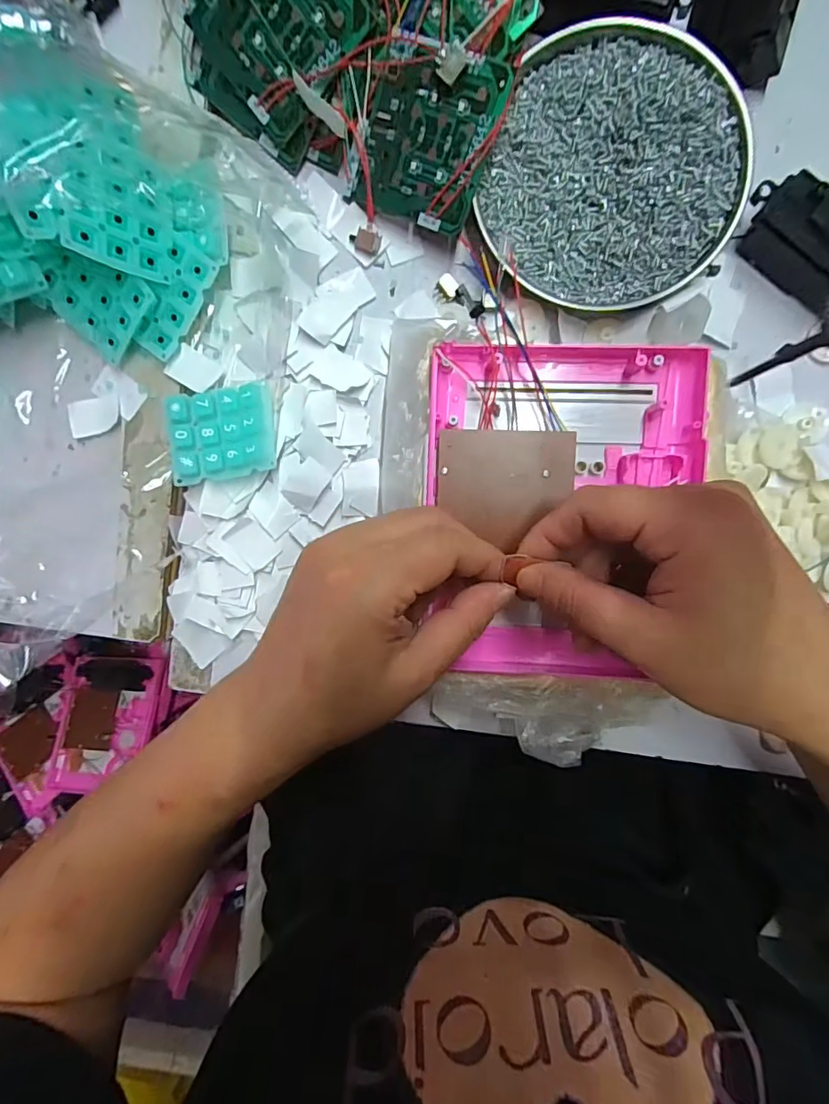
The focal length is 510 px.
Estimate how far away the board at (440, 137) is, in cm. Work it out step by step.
Edge pixels: (488, 58), (427, 229)
True size: about 9.1 cm
Apparent size = sqrt((488 - 427)^2 + (229 - 58)^2) = 182 px
Distance = focal length * true size / apparent size = 510 * 9.1 / 182 = 25.5 cm
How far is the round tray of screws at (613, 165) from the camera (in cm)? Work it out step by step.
Edge pixels: (613, 17), (613, 314)
True size: about 15.3 cm
Apparent size = 314 - 17 = 297 px
Distance = focal length * true size / apparent size = 510 * 15.3 / 297 = 26.3 cm
